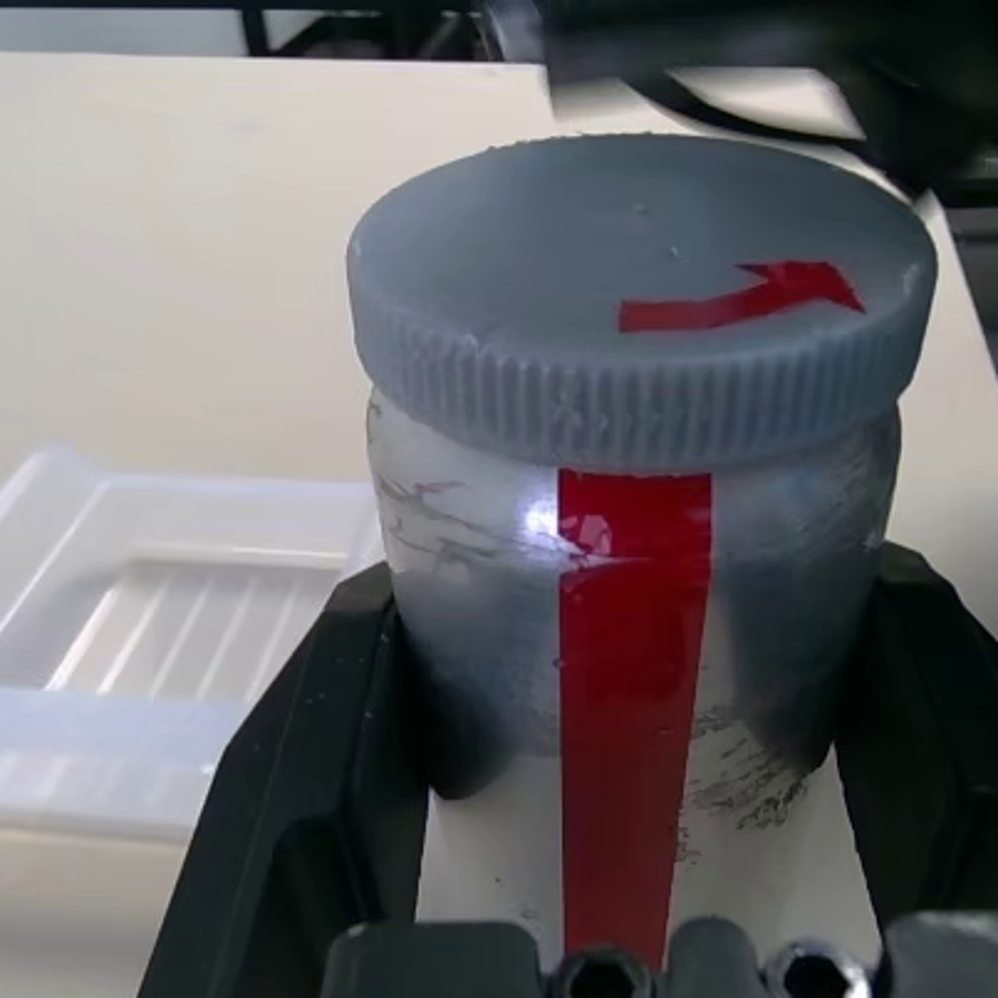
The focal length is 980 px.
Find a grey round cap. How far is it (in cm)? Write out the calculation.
Location: (503, 271)
Opposite edges: (352, 303), (929, 303)
Size in the image = 929 - 352 = 577 px
Physical size ≈ 4.6 cm
Distance = focal length × physical size / size in the image = 980 × 4.6 / 577 = 7.8 cm
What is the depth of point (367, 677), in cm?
9.2
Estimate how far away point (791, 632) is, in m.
0.086
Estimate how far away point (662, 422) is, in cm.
7.0
